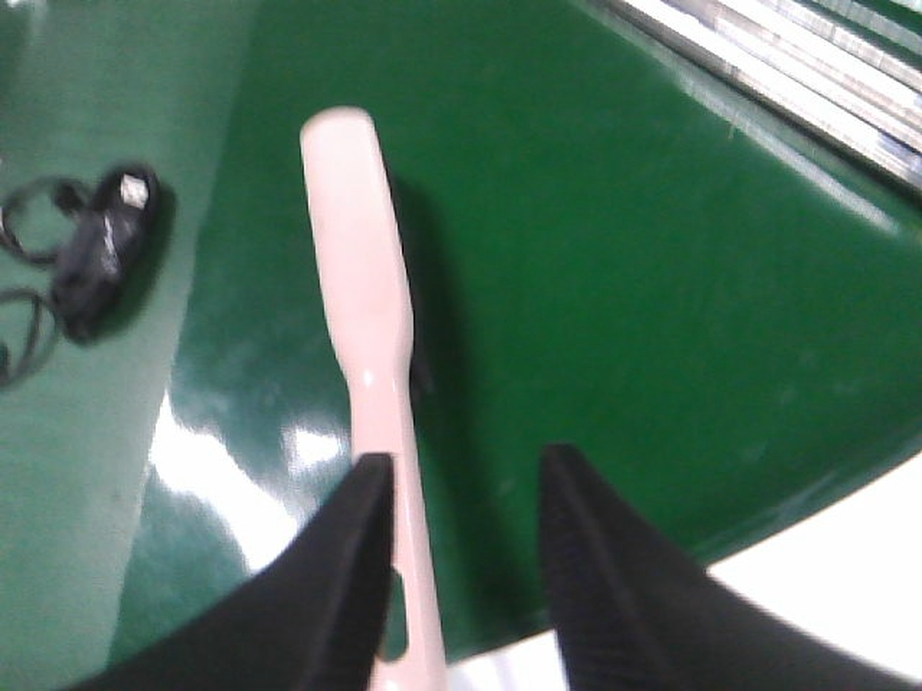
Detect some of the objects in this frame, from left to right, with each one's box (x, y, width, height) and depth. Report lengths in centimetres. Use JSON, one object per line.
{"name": "black cable connector", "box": [0, 163, 161, 224], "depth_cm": 37.4}
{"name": "pink plastic spatula", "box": [301, 108, 146, 583], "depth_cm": 29.0}

